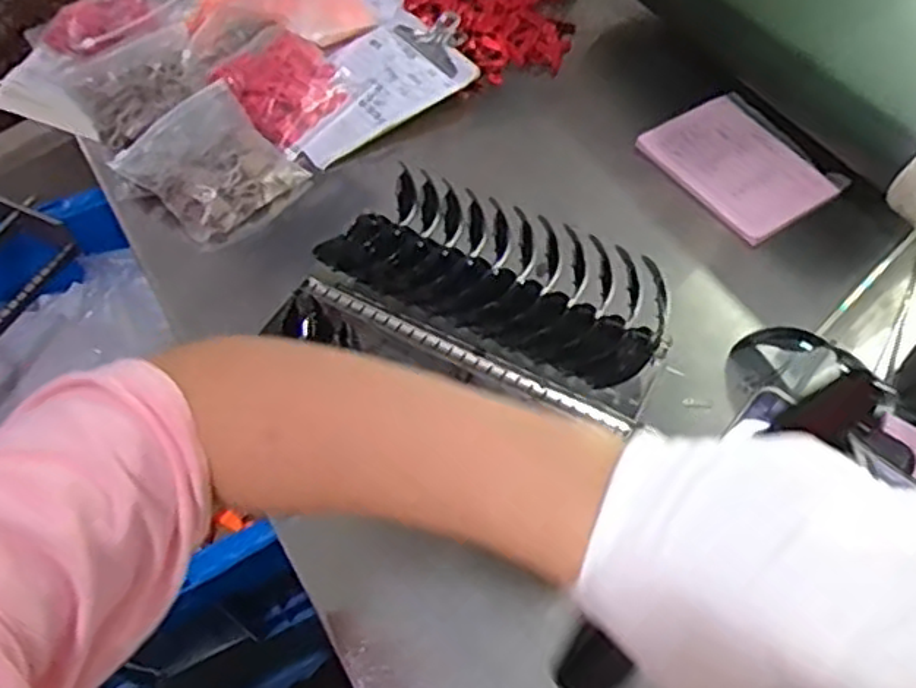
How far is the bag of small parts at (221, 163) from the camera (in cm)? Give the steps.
Edge pixels: (173, 107), (276, 212)
Real size ≈ 15.1 cm
Size in the image = √((276 - 173)² + (212 - 107)²) = 147 px
Focal length ≈ 830 px
Depth = focal length · real size / size in the image = 830 · 15.1 / 147 = 85.3 cm
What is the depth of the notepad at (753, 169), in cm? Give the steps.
Edge pixels: (635, 144), (846, 184)
Real size ≈ 22.6 cm
Size in the image = √((846 - 635)² + (184 - 144)²) = 215 px
Depth = focal length · real size / size in the image = 830 · 22.6 / 215 = 87.2 cm
